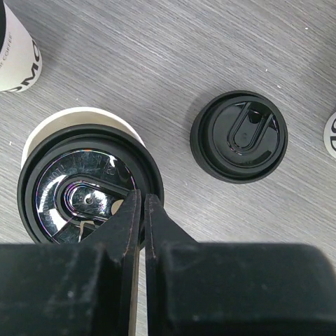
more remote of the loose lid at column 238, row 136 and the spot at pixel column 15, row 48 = The loose lid at column 238, row 136
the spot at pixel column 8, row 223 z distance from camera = 28.6 centimeters
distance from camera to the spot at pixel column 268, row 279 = 3.3 centimeters
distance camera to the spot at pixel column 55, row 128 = 17.3 centimeters
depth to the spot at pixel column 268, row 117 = 25.4 centimeters
